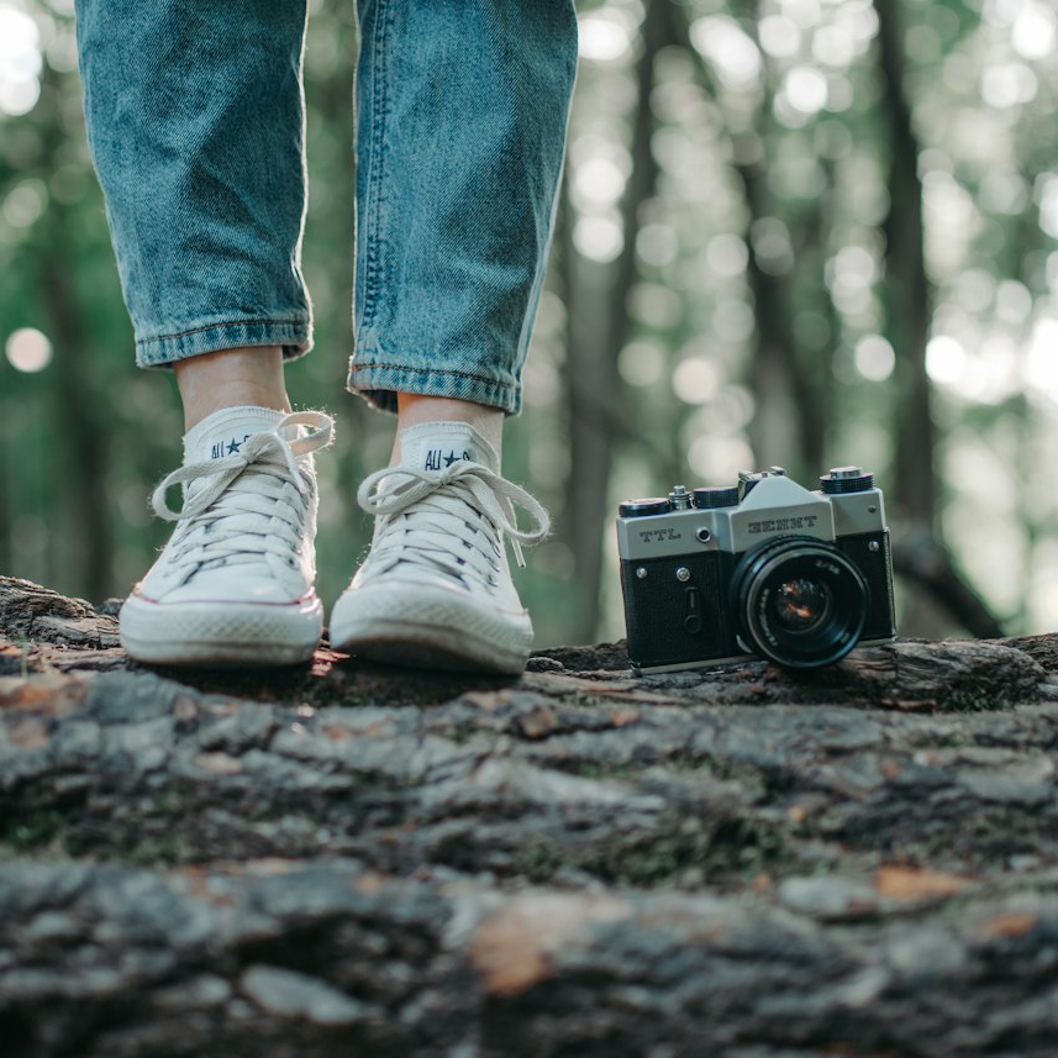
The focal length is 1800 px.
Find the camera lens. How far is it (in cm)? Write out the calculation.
Position in the image: (799, 601)
Endpoints: (738, 566), (858, 638)
Size in the image = √((858 − 738)² + (638 − 566)²) = 140 px
Real size ≈ 7.0 cm
Distance from the camera = focal length × real size / size in the image = 1800 × 7.0 / 140 = 90.0 cm
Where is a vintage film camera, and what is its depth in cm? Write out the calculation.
Position in the image: (756, 573)
Endpoints: (624, 588), (887, 554)
Size in the image = √((887 − 624)² + (588 − 554)²) = 265 px
Real size ≈ 13.7 cm
Distance from the camera = focal length × real size / size in the image = 1800 × 13.7 / 265 = 93.1 cm
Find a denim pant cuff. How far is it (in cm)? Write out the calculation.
Position in the image: (225, 338)
Endpoints: (135, 349), (310, 330)
Size in the image = √((310 − 135)² + (349 − 330)²) = 176 px
Real size ≈ 8.7 cm
Distance from the camera = focal length × real size / size in the image = 1800 × 8.7 / 176 = 89.0 cm
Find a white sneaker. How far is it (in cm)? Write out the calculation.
Position in the image: (237, 548)
Endpoints: (201, 664), (275, 414)
Size in the image = √((275 − 201)² + (664 − 414)²) = 261 px
Real size ≈ 12.3 cm
Distance from the camera = focal length × real size / size in the image = 1800 × 12.3 / 261 = 84.8 cm
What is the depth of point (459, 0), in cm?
89.2
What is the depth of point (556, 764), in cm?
78.1
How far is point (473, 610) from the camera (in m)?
0.829
